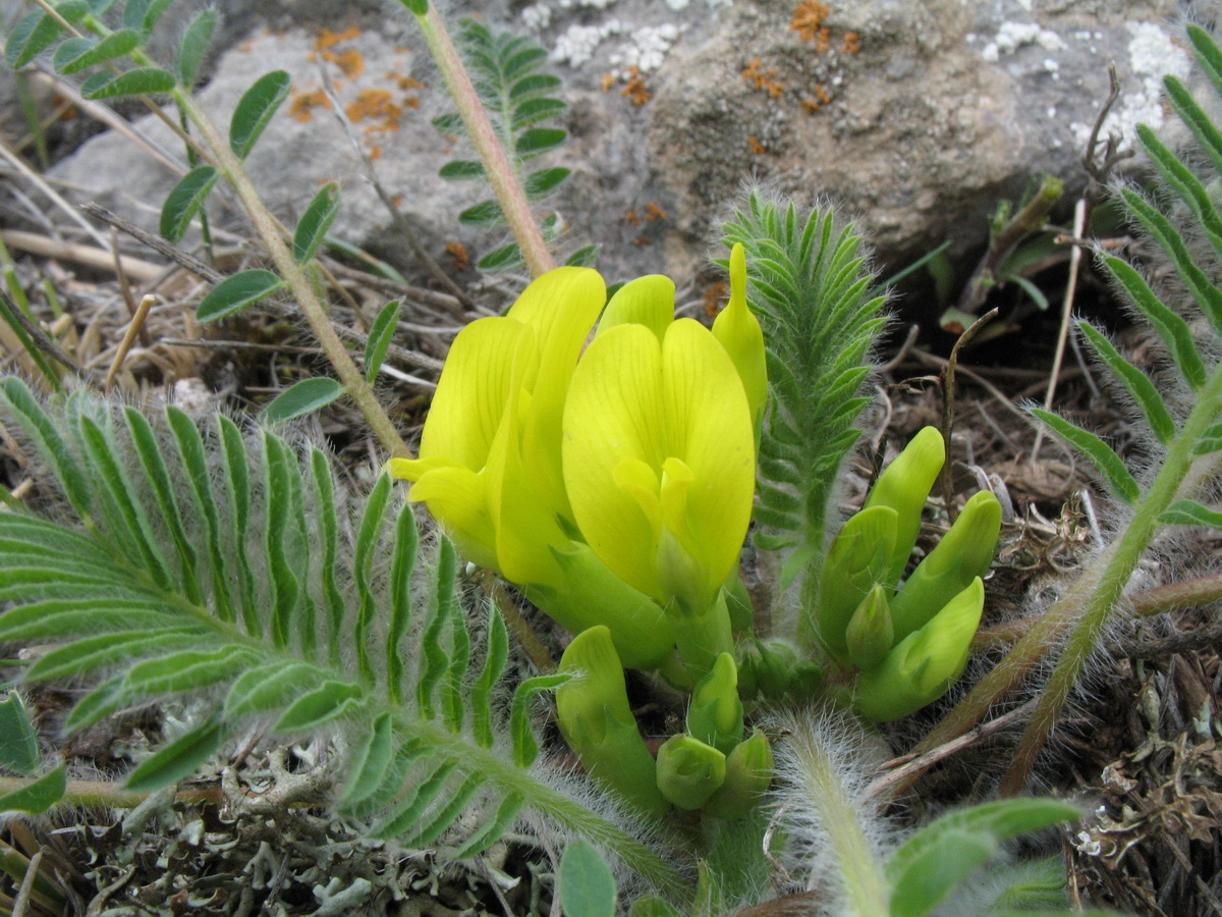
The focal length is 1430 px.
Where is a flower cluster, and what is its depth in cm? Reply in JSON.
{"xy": [603, 457], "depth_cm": 9.3}
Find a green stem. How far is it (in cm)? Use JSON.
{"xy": [294, 280], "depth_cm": 12.4}
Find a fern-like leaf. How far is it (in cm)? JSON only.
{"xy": [807, 362], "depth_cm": 10.7}
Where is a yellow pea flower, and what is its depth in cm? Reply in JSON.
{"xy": [521, 463], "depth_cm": 10.0}
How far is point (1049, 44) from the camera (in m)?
0.155
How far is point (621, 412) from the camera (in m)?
0.093
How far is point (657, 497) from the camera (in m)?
0.092
